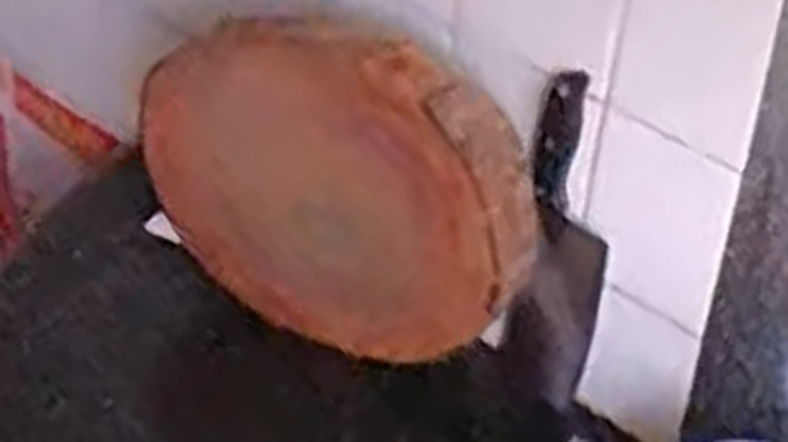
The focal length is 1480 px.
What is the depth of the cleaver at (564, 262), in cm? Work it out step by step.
Edge pixels: (587, 73), (531, 395)
Real size ~ 24.7 cm
Apparent size = sqrt((587 - 531)**2 + (395 - 73)**2) = 327 px
Depth = focal length * real size / apparent size = 1480 * 24.7 / 327 = 111.8 cm
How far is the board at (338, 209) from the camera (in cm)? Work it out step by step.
Edge pixels: (153, 189), (532, 189)
Real size ~ 30.0 cm
Apparent size = 532 - 153 = 379 px
Depth = focal length * real size / apparent size = 1480 * 30.0 / 379 = 117.2 cm
